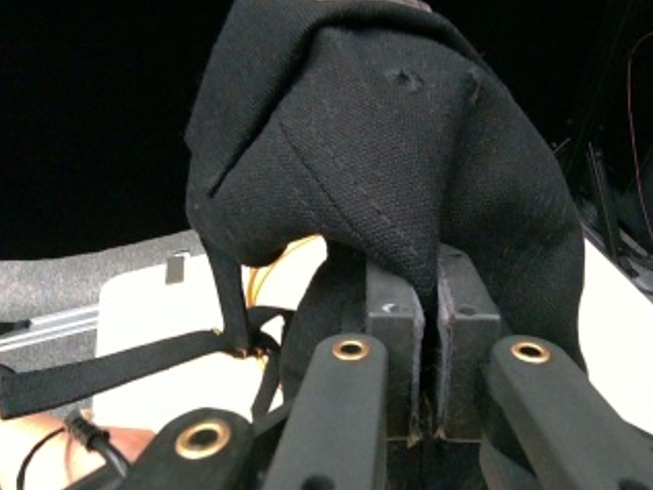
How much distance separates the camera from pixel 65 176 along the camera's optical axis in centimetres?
111.3

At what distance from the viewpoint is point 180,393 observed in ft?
1.491

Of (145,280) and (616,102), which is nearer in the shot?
(145,280)

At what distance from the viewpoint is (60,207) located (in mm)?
1172

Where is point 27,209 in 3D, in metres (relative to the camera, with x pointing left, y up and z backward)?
(0.718, 0.085, -1.155)

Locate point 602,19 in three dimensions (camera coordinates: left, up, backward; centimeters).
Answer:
(-77.0, 63.1, -117.6)

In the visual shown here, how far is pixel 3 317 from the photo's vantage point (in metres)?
1.331

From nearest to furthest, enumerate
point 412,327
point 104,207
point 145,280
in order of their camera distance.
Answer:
1. point 412,327
2. point 145,280
3. point 104,207

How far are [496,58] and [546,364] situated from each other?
1.327 metres

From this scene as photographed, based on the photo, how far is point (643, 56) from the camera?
117.4cm

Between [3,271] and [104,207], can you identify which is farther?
[3,271]

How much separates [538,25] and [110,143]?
3.688 ft

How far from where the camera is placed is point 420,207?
0.086 m

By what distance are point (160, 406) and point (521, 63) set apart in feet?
4.090

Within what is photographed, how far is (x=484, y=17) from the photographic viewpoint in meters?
1.105

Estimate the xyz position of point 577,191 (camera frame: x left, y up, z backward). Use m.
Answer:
(-0.889, 0.191, -1.509)

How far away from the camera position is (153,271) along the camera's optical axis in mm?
570

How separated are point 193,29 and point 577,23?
3.307 feet

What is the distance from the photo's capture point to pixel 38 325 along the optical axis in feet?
4.243

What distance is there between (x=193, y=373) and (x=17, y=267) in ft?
4.213

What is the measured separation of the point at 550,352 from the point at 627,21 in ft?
4.720

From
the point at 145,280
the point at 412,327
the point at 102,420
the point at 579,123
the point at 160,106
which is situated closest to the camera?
the point at 412,327

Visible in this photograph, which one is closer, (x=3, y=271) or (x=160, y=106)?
(x=160, y=106)
